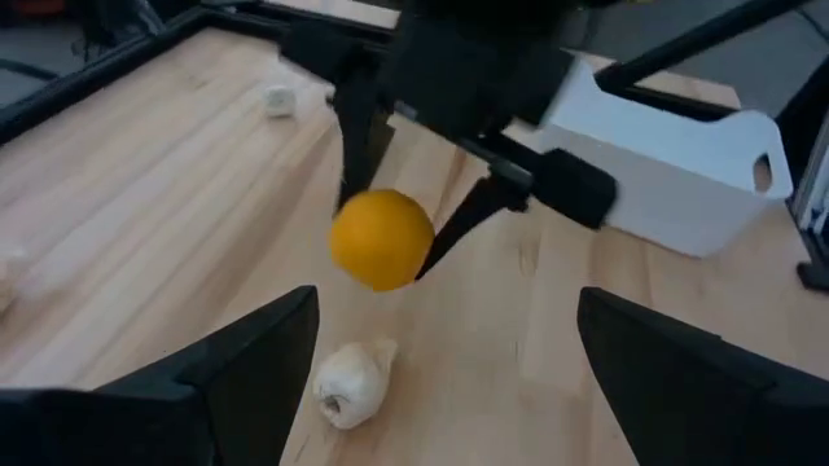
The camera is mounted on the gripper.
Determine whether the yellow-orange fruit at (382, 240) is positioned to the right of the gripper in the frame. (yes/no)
No
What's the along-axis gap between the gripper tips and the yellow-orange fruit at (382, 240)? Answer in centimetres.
9.1
